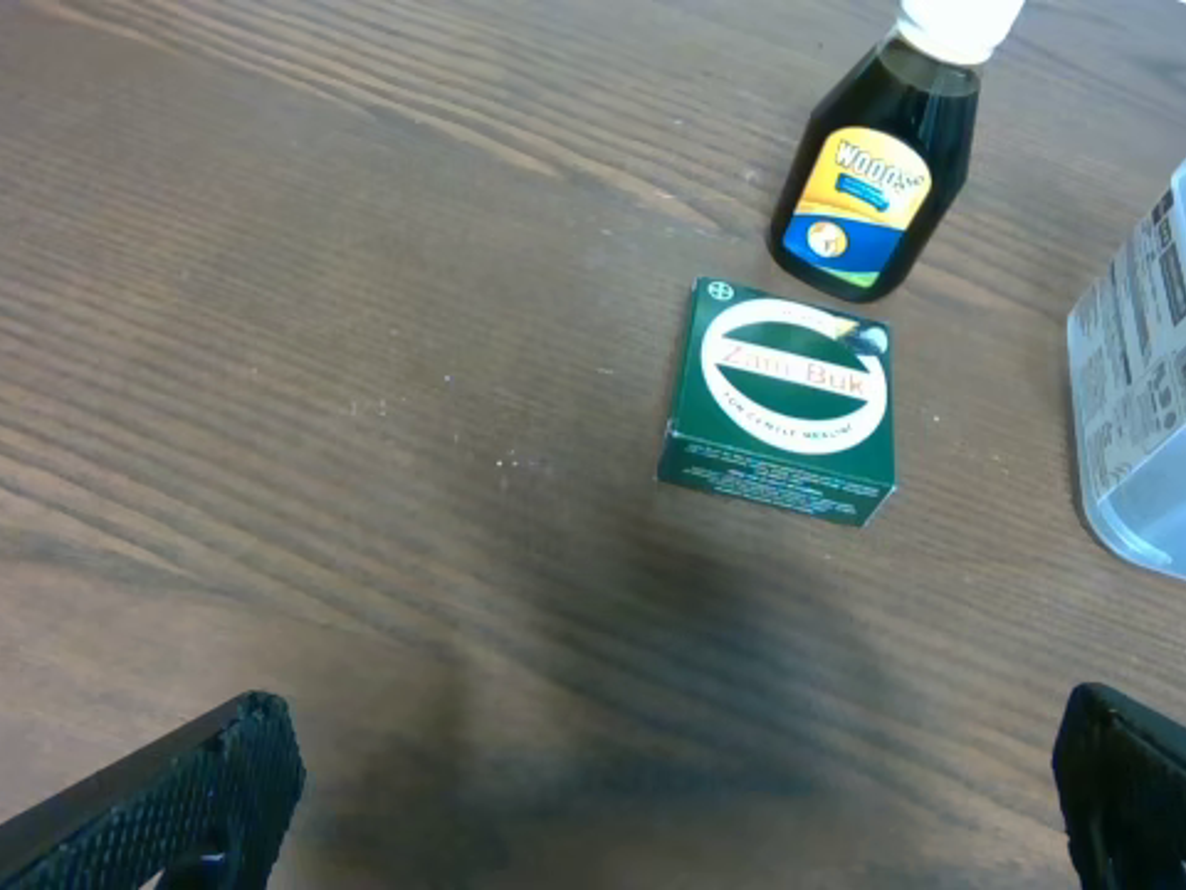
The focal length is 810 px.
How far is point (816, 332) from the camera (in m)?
0.243
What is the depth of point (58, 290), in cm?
23.3
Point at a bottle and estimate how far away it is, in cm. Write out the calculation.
Position in the image: (880, 169)
Opposite edges: (819, 106), (967, 163)
Span in pixels = sqrt((967 - 819)**2 + (163 - 106)**2) = 159 px
Physical span ~ 4.9 cm
Depth = focal length * physical span / span in pixels = 810 * 4.9 / 159 = 25.0 cm
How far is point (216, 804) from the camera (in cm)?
8.0
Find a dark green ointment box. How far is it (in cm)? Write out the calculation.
Position in the image: (782, 416)
Opposite edges: (677, 377), (891, 428)
Span in pixels = sqrt((891 - 677)**2 + (428 - 377)**2) = 220 px
Physical span ~ 6.3 cm
Depth = focal length * physical span / span in pixels = 810 * 6.3 / 220 = 23.2 cm
